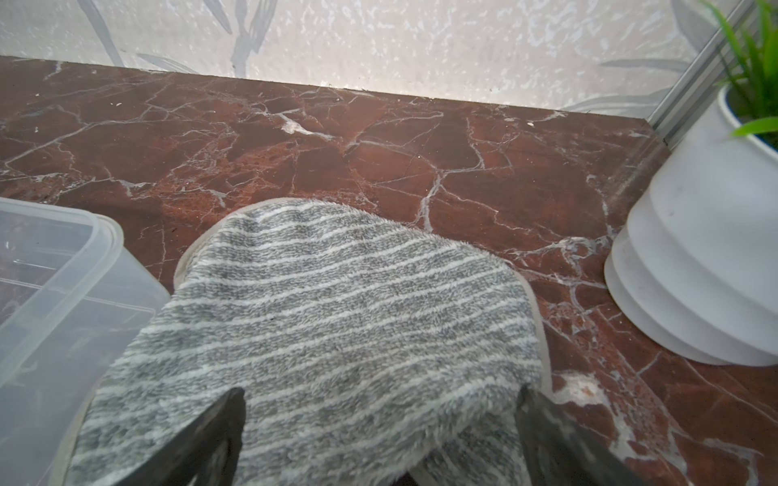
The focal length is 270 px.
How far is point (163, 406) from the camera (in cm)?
13.2
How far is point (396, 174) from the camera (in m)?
0.278
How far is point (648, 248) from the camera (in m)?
0.163
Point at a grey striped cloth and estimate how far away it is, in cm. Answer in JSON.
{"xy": [368, 325], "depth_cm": 17.1}
